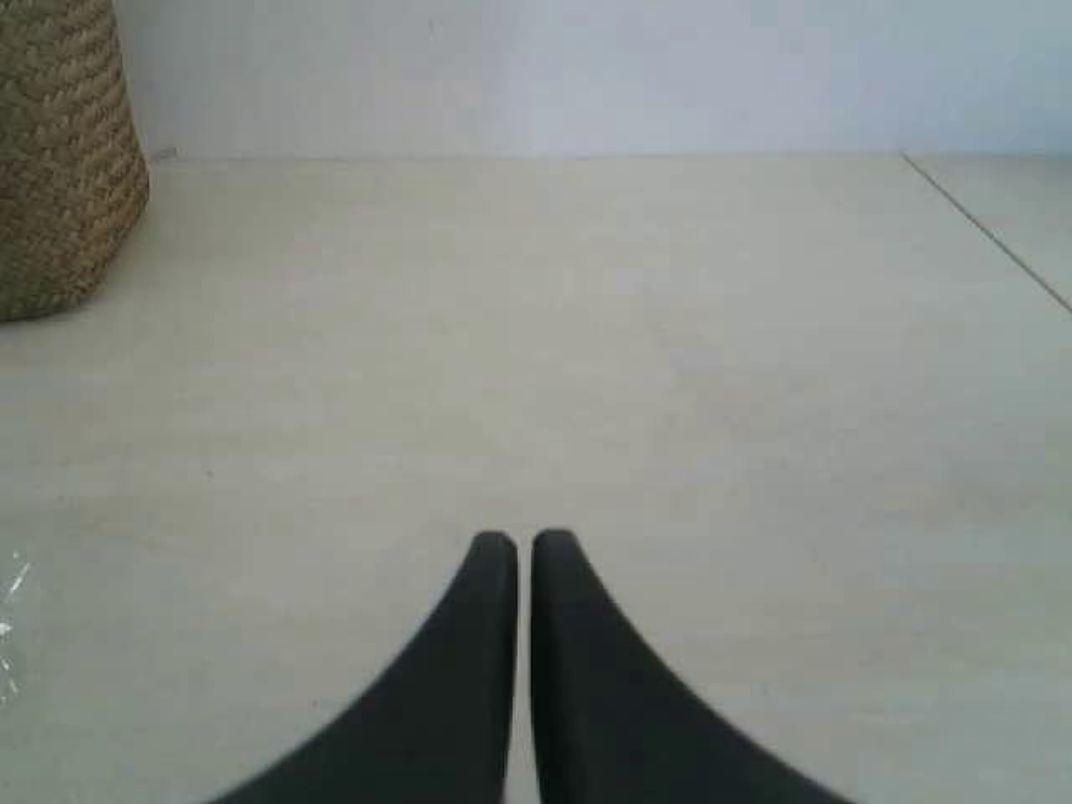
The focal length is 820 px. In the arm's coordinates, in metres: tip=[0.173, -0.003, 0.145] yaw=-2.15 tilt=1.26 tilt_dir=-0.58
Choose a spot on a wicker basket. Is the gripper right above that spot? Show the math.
Wicker basket: pixel (59, 168)
Spot straight below the gripper: below the image
Gap right in the image ≈ -0.246 m
Gap up in the image ≈ 0.335 m
Image right, in the arm's axes = (cos(yaw), sin(yaw)) = (cos(-2.15), sin(-2.15)) = (-0.547, -0.837)
Image up, in the arm's axes = (-sin(yaw), cos(yaw)) = (0.837, -0.547)
Move = gap right × image right + gap up × image up = -0.246 × (-0.547, -0.837) + 0.335 × (0.837, -0.547) = (0.415, 0.023) m
New position = tip + move = (0.173, -0.003) + (0.415, 0.023) = (0.588, 0.020) m
Length of the move = √(0.415² + 0.023²) = 0.416 m
Lined up (within 0.02 m)? 0.416 ≥ 0.02, so no
